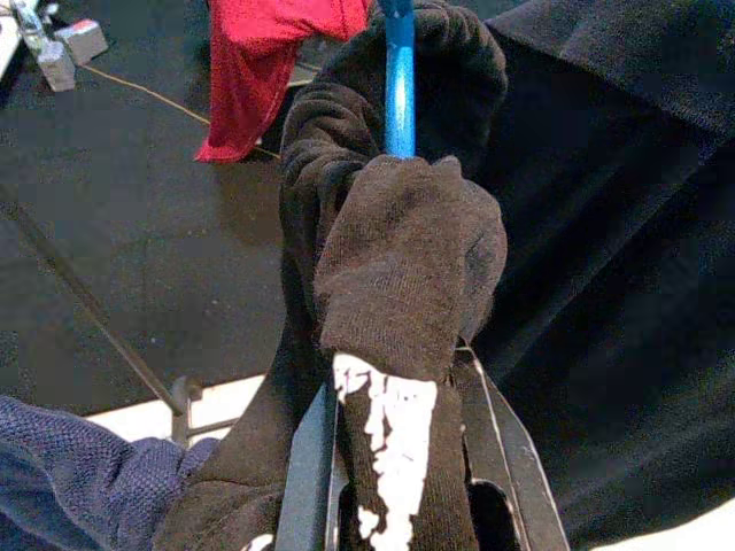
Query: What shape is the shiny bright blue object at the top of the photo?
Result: It is long, thin and mostly straight, like a rod.
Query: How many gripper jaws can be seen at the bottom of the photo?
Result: There are two gripper jaws.
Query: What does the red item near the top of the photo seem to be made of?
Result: It seems to be made of fabric.
Query: In this picture, how far from the camera is the surface at (548,522)?
Result: ~6.1 cm.
